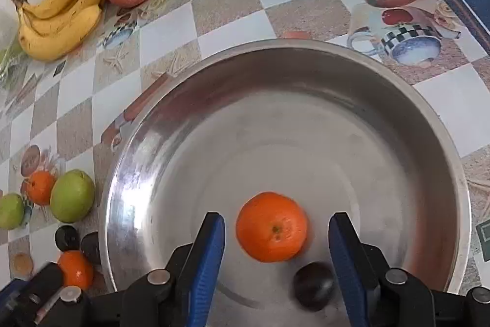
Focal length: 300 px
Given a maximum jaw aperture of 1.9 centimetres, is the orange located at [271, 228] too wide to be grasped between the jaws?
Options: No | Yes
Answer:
Yes
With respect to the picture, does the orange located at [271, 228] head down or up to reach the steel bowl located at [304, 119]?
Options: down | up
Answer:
up
